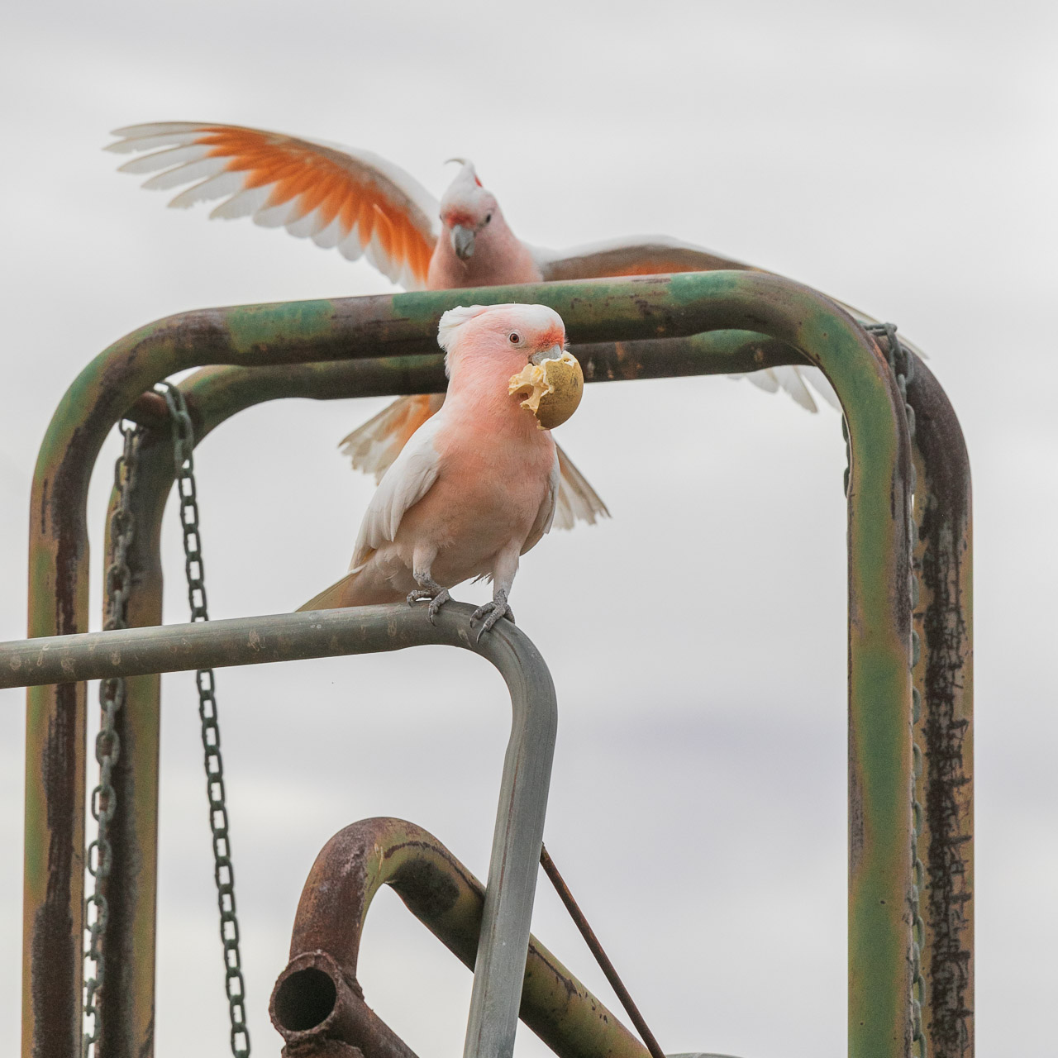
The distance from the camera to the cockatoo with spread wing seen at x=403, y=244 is 191.2 centimetres.
